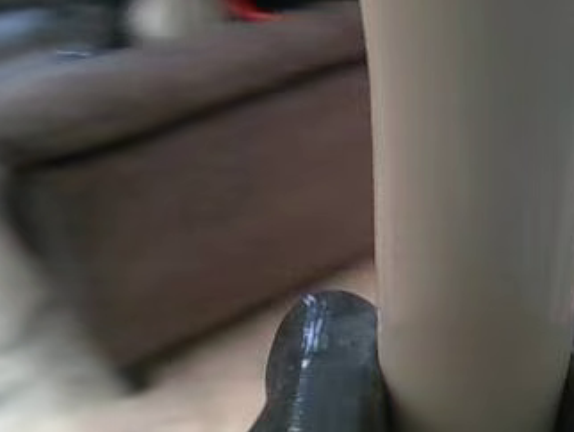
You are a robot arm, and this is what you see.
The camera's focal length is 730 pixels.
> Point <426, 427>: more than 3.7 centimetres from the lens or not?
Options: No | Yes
Yes
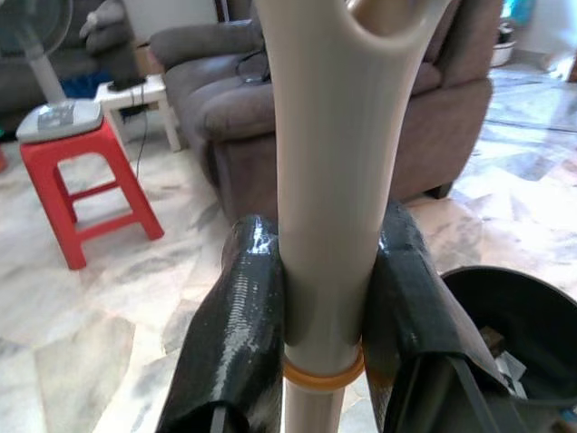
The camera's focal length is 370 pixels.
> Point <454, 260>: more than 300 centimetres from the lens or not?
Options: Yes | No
No
